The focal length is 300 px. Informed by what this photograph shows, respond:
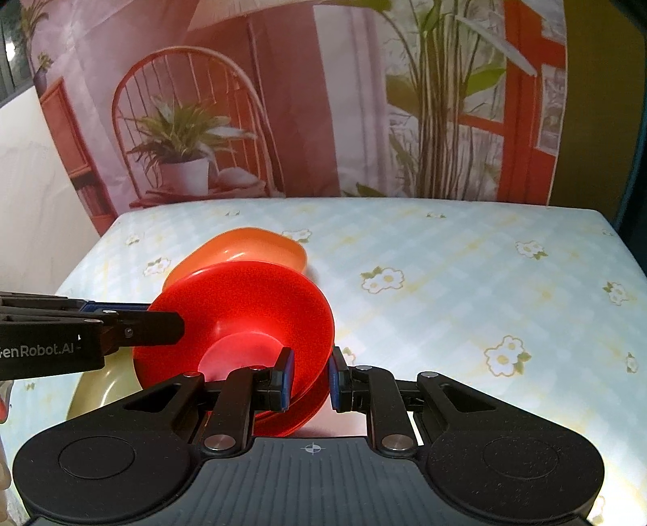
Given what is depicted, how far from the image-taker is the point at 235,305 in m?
0.202

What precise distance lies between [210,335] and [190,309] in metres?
0.023

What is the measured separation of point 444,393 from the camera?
0.266 ft

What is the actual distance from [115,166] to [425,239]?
76.5cm

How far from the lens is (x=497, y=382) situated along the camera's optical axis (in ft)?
0.694

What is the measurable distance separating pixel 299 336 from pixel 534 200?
1.614 feet

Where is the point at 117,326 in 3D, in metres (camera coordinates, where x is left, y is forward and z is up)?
(0.095, 0.125, -0.021)

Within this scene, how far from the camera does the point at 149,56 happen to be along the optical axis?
409mm

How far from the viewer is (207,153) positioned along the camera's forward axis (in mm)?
555

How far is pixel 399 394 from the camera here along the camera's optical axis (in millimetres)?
79

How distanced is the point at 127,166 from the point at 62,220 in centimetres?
51.5

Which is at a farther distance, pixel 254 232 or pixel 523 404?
pixel 254 232

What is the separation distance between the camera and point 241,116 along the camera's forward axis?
1.589 feet

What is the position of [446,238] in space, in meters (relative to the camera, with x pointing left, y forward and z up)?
(-0.170, 0.355, 0.056)

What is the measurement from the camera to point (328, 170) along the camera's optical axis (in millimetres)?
531

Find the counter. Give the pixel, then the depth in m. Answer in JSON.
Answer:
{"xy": [465, 259], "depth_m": 0.322}

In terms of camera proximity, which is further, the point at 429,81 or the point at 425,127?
the point at 425,127
